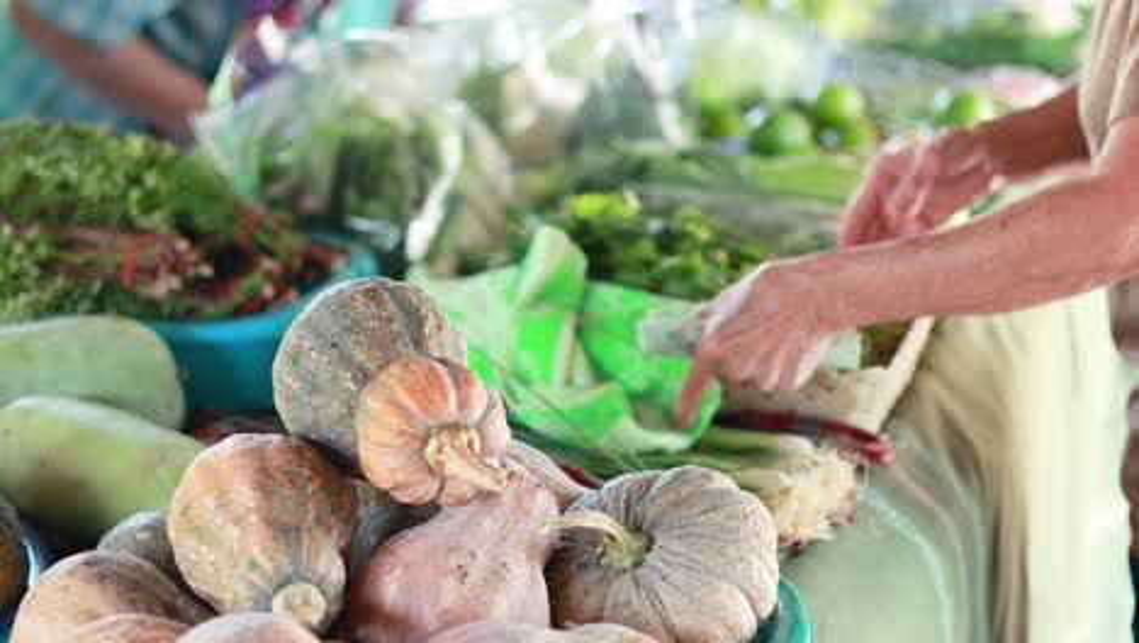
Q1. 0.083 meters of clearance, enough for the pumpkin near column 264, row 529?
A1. No.

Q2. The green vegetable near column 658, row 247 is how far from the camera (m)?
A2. ~2.28 meters.

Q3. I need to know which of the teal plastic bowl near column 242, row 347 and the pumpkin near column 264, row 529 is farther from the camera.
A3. The teal plastic bowl.

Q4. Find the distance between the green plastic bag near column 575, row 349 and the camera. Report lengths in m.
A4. ~2.07 meters.

